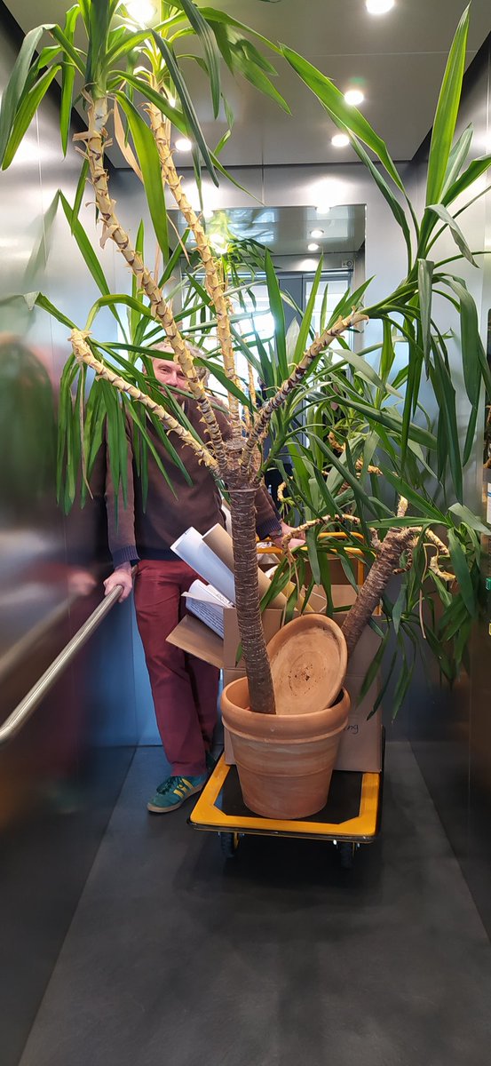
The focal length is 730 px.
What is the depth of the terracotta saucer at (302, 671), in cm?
201.4
